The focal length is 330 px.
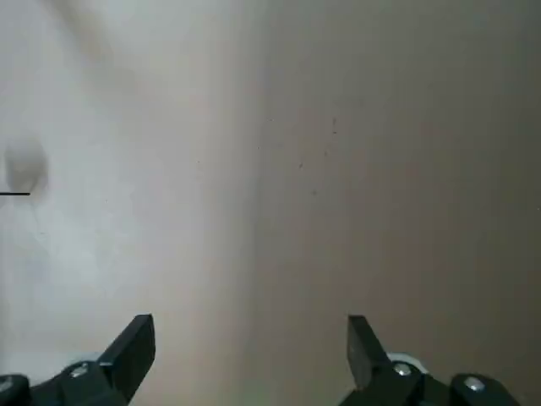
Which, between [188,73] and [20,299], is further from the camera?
[20,299]

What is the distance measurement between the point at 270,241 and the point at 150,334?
49.8 centimetres

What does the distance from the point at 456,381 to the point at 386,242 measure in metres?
0.558

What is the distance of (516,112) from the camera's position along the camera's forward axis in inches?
23.30

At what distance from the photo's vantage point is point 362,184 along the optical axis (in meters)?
0.614

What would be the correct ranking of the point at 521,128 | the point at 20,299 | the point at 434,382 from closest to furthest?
the point at 434,382
the point at 521,128
the point at 20,299

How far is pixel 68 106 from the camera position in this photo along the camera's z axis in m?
0.617

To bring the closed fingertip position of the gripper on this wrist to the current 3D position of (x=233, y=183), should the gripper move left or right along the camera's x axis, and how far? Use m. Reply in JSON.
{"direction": "left", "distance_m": 0.063}

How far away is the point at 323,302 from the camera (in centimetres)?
63.9

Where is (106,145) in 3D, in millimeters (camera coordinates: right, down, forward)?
(-315, -113, 622)

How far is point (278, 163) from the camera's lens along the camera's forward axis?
0.615 meters

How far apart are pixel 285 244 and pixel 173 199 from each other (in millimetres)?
231

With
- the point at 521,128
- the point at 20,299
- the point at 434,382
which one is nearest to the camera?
the point at 434,382

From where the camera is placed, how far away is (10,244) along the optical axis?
0.649m

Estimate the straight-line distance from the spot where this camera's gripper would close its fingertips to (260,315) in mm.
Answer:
518

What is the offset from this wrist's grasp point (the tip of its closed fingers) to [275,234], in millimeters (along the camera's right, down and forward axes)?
(17, 3, 473)

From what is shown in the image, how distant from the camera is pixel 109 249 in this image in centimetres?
64.3

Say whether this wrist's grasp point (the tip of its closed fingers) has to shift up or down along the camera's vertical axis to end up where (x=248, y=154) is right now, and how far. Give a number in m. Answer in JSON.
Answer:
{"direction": "up", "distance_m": 0.149}

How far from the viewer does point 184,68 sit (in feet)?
1.978

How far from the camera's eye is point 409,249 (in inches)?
24.54

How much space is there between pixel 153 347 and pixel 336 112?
542 mm

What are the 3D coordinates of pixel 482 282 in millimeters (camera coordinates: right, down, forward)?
(406, 150, 625)

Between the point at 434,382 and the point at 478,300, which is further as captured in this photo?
the point at 478,300

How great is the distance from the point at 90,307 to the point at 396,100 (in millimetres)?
719

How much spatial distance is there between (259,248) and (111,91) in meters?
0.407

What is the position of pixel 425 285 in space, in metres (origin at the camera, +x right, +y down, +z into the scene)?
(0.298, 0.157, 0.629)

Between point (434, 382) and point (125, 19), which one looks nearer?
point (434, 382)
